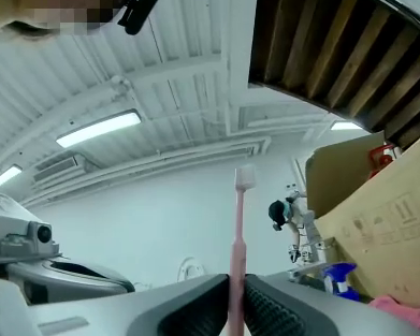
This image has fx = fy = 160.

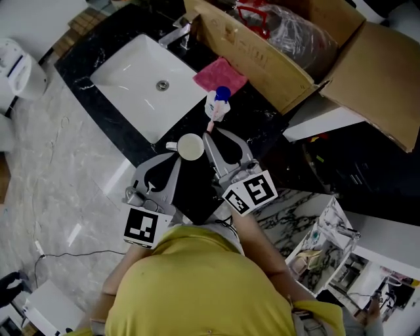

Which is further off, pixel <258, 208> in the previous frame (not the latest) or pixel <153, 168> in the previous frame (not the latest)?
Farther: pixel <153, 168> in the previous frame (not the latest)
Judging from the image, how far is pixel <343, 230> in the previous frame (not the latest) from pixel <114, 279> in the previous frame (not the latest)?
Estimated: 44 centimetres.
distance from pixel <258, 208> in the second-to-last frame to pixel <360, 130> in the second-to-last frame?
I get 295 centimetres.
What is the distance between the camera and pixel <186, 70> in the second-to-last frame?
The depth is 157 centimetres.
